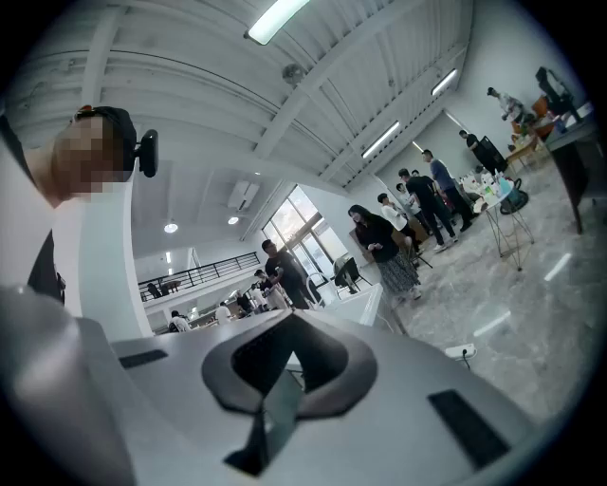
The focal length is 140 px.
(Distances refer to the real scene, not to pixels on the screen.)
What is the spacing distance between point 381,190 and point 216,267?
759.6 cm

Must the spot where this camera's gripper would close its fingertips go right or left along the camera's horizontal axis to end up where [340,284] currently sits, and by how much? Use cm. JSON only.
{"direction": "right", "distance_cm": 69.4}

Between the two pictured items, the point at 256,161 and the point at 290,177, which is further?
the point at 290,177

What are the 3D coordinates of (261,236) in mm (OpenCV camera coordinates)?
(-1927, -396, 7957)

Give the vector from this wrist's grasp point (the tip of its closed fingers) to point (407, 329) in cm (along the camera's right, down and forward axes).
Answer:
(119.9, 86.4, 106.7)

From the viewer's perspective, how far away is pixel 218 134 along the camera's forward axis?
4.212ft

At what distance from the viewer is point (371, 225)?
1771mm

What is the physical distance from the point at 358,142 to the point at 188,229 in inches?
317.04

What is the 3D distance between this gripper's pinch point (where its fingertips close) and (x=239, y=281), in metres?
7.27

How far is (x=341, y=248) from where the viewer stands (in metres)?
5.54

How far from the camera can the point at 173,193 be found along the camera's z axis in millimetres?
4395

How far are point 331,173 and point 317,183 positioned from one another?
18.11 inches

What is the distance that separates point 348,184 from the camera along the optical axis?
4.66 m

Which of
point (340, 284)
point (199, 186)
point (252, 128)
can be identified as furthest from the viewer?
point (199, 186)

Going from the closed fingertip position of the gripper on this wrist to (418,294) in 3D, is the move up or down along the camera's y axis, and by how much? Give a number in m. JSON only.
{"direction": "down", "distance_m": 0.626}

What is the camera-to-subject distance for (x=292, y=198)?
21.532 feet

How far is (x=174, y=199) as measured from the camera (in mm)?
4631

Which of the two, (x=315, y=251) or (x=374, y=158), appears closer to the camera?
(x=374, y=158)

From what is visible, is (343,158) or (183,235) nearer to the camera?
(343,158)

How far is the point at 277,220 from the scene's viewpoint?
7.34m

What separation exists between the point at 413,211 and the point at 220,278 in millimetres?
7681

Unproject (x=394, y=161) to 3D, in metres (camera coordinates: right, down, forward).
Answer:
(3.263, -2.720, 3.851)

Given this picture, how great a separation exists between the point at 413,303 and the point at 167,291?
783.4 centimetres

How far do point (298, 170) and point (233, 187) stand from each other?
14.882 ft

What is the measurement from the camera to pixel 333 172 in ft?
10.11

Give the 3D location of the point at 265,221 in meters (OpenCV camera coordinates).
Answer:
(-1.641, -1.197, 7.601)

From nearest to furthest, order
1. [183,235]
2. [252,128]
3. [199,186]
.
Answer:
[252,128] → [199,186] → [183,235]
